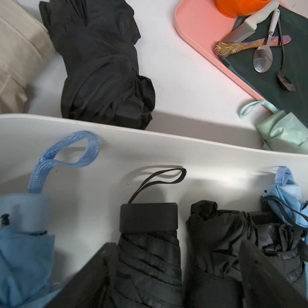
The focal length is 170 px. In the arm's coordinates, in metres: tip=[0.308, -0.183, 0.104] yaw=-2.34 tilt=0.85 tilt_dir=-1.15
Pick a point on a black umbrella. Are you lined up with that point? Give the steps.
Black umbrella: pixel (149, 226)
Where the gripper would land if lowered straight down: (151, 234)
Error right in the image: about -0.003 m
Error up in the image: about 0.006 m
Image right, in the arm's axes = (cos(yaw), sin(yaw)) = (cos(-2.34), sin(-2.34)) = (-0.696, -0.718)
Image up, in the arm's axes = (-sin(yaw), cos(yaw)) = (0.718, -0.696)
Move = error right * image right + error up * image up = -0.003 * (-0.696, -0.718) + 0.006 * (0.718, -0.696) = (0.006, -0.002) m
Goal = tip + move = (0.308, -0.183) + (0.006, -0.002) = (0.314, -0.185) m
Length of the move = sqrt(0.006^2 + (-0.002)^2) = 0.006 m
Lined up (within 0.02 m)? 0.006 < 0.02, so yes
